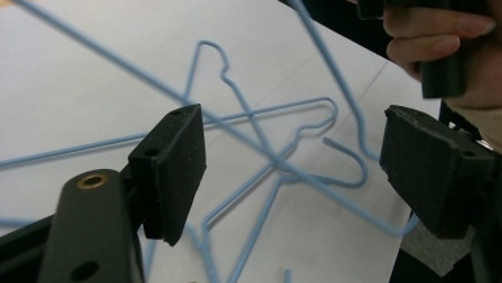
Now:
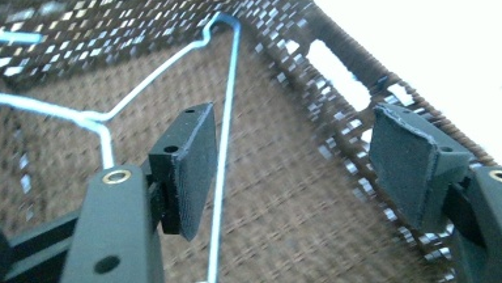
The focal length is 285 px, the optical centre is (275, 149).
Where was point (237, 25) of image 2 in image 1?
out of view
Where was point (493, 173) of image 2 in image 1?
on the gripper
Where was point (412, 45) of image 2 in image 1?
[137, 83]
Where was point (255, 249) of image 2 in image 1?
out of view
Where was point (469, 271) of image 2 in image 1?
on the gripper
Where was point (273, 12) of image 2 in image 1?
out of view
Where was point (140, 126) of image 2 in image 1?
out of view
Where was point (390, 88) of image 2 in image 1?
out of view
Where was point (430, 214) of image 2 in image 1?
on the gripper
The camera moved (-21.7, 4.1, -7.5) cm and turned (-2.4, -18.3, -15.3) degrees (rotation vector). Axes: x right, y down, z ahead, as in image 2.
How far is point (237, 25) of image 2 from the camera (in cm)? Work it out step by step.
Same point in image 1: out of view, so can't triangulate
Depth by eye: about 35.2 cm
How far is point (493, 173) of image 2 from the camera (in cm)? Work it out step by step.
Same point in image 1: it moves with the camera, so can't triangulate
Depth by eye: about 7.3 cm
